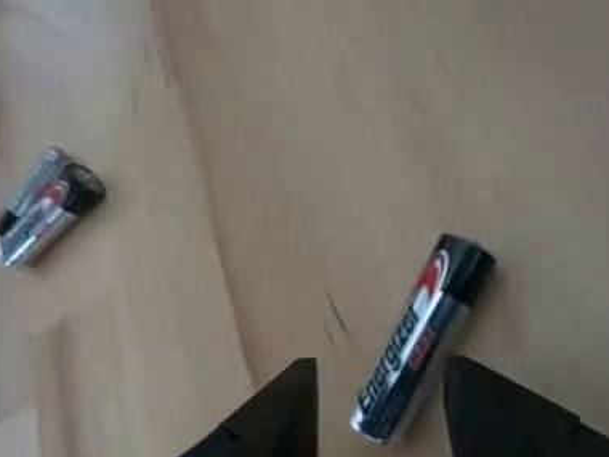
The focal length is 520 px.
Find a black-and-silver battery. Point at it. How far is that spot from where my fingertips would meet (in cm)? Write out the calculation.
Where the fingertips would meet: pixel (375, 382), depth ≈ 11.0 cm
Black-and-silver battery: pixel (72, 196), depth ≈ 19.1 cm
Ahead = object depth - fingertip depth = 19.1 - 11.0 = 8.1 cm
Right of the fingertips ≈ -10.4 cm
Down from the fingertips ≈ -5.4 cm
Straight-line distance = sqrt(ahead^2 + right^2 + down^2) = sqrt(8.1^2 + (-10.4)^2 + (-5.4)^2) = 14.2 cm
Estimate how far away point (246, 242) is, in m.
0.159
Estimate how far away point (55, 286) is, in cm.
19.8
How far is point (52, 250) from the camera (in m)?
0.203
